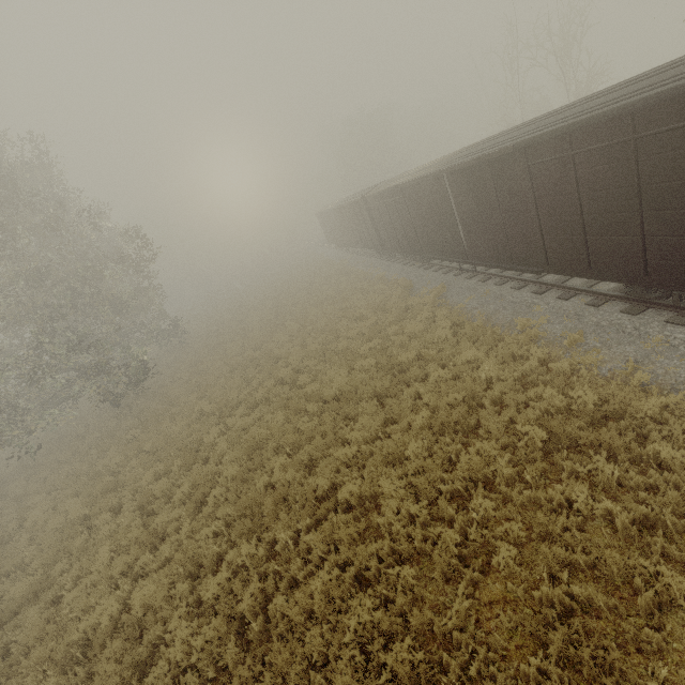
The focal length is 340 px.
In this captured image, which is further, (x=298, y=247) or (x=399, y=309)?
(x=298, y=247)

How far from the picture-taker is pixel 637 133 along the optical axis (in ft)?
20.4

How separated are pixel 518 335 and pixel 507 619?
749 cm

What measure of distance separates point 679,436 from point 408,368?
7039mm

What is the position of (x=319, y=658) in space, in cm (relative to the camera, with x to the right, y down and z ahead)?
(-35, 487, 528)

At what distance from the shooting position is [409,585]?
5.90 meters

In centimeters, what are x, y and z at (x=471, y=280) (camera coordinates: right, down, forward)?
(564, -269, 1498)

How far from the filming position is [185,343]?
31906 millimetres

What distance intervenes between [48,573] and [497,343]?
1504 centimetres

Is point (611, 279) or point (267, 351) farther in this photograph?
point (267, 351)

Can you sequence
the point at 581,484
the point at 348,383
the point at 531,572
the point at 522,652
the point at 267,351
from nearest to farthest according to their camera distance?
the point at 522,652, the point at 531,572, the point at 581,484, the point at 348,383, the point at 267,351

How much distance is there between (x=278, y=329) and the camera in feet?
74.6

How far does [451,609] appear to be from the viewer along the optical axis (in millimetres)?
5418

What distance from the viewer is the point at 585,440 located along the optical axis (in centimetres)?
636

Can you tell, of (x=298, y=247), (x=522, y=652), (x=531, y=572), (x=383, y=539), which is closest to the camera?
(x=522, y=652)

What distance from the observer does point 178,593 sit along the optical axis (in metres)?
7.53

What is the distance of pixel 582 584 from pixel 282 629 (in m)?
4.82

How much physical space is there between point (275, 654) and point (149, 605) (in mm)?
3950

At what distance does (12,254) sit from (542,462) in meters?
21.4

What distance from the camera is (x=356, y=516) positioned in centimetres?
760

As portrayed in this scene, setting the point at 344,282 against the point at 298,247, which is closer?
the point at 344,282

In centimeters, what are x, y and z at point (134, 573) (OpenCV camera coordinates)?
(-529, 587, 871)

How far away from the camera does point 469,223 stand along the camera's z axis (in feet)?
40.3
